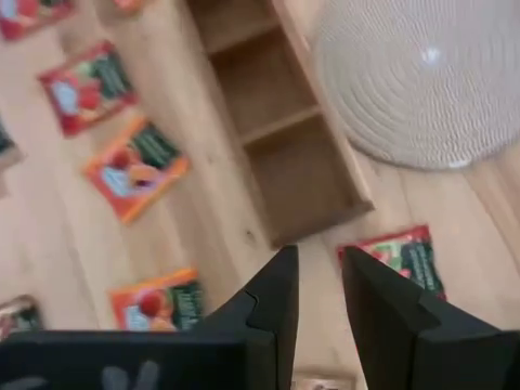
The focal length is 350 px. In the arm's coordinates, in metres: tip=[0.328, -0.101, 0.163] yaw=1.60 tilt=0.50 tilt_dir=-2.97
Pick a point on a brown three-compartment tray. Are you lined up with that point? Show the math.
Brown three-compartment tray: pixel (266, 130)
Spot straight below the gripper: (317, 250)
Error right in the image ≈ -0.036 m
Error up in the image ≈ 0.087 m
Image right, in the arm's axes = (cos(yaw), sin(yaw)) = (cos(1.60), sin(1.60)) = (-0.029, 1.000)
Image up, in the arm's axes = (-sin(yaw), cos(yaw)) = (-1.000, -0.029)
Move = error right × image right + error up × image up = -0.036 × (-0.029, 1.000) + 0.087 × (-1.000, -0.029) = (-0.086, -0.039) m
Goal = tip + move = (0.328, -0.101) + (-0.086, -0.039) = (0.242, -0.140) m
Length of the move = √((-0.086)² + (-0.039)²) = 0.094 m
Lined up (within 0.02 m)? 0.094 ≥ 0.02, so no
